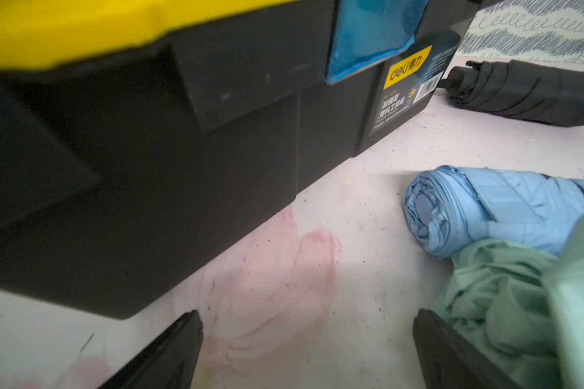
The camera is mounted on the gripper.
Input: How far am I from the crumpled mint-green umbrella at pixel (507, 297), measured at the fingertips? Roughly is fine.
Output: 8 cm
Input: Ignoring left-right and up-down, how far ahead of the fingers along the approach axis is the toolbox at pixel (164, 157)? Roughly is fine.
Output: 1 cm
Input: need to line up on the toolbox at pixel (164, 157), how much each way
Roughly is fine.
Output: left by 5 cm, up by 7 cm
